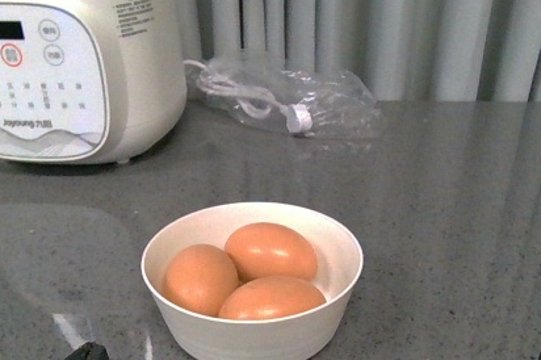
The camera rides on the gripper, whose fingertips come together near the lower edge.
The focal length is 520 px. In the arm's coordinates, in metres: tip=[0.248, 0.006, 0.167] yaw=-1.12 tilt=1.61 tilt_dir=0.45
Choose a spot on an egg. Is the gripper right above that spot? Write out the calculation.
Egg: pixel (273, 296)
Spot straight below the gripper: below the picture
Error right in the picture ≈ -0.009 m
Error up in the picture ≈ 0.133 m
Picture right, in the arm's axes = (cos(yaw), sin(yaw)) = (cos(-1.12), sin(-1.12)) = (0.436, -0.900)
Picture up, in the arm's axes = (-sin(yaw), cos(yaw)) = (0.900, 0.436)
Move = error right * picture right + error up * picture up = -0.009 * (0.436, -0.900) + 0.133 * (0.900, 0.436) = (0.116, 0.066) m
New position = tip + move = (0.248, 0.006) + (0.116, 0.066) = (0.364, 0.072) m
Length of the move = sqrt(0.116^2 + 0.066^2) = 0.133 m
Lined up (within 0.02 m)? 0.133 >= 0.02, so no
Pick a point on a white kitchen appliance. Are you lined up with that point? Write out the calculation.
White kitchen appliance: pixel (54, 33)
Spot straight below the gripper: below the picture
Error right in the picture ≈ -0.174 m
Error up in the picture ≈ 0.351 m
Picture right, in the arm's axes = (cos(yaw), sin(yaw)) = (cos(-1.12), sin(-1.12)) = (0.436, -0.900)
Picture up, in the arm's axes = (-sin(yaw), cos(yaw)) = (0.900, 0.436)
Move = error right * picture right + error up * picture up = -0.174 * (0.436, -0.900) + 0.351 * (0.900, 0.436) = (0.240, 0.310) m
New position = tip + move = (0.248, 0.006) + (0.240, 0.310) = (0.488, 0.316) m
Length of the move = sqrt(0.240^2 + 0.310^2) = 0.392 m
Lined up (within 0.02 m)? 0.392 >= 0.02, so no
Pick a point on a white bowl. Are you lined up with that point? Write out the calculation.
White bowl: pixel (271, 344)
Spot straight below the gripper: below the picture
Error right in the picture ≈ -0.010 m
Error up in the picture ≈ 0.114 m
Picture right, in the arm's axes = (cos(yaw), sin(yaw)) = (cos(-1.12), sin(-1.12)) = (0.436, -0.900)
Picture up, in the arm's axes = (-sin(yaw), cos(yaw)) = (0.900, 0.436)
Move = error right * picture right + error up * picture up = -0.010 * (0.436, -0.900) + 0.114 * (0.900, 0.436) = (0.098, 0.059) m
New position = tip + move = (0.248, 0.006) + (0.098, 0.059) = (0.346, 0.065) m
Length of the move = sqrt(0.098^2 + 0.059^2) = 0.114 m
Lined up (within 0.02 m)? 0.114 >= 0.02, so no
